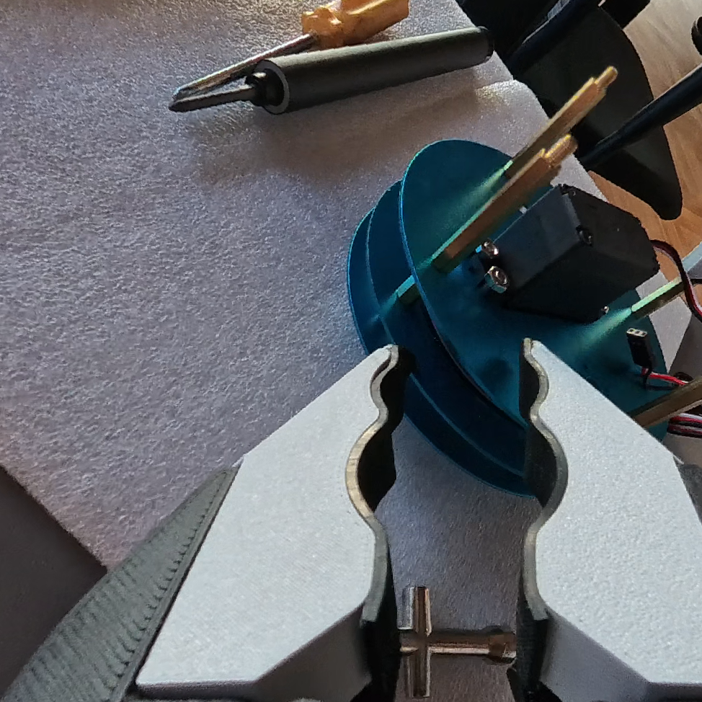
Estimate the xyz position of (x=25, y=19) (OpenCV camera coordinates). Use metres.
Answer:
(-0.083, -0.087, 0.186)

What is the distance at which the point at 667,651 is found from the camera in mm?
57

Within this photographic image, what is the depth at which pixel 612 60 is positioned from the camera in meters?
1.202

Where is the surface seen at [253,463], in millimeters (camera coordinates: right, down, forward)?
(-15, 19, 99)

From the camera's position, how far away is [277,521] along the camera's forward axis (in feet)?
0.282

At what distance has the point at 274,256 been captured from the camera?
18.9cm

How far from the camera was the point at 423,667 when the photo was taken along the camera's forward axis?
0.140 metres

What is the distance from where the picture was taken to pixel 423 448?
18.1cm

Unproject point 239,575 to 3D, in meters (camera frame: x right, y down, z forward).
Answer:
(-0.013, 0.030, 0.078)

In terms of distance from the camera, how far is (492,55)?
0.306 meters

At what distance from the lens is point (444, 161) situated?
17.8cm

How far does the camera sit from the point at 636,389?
18.0 cm
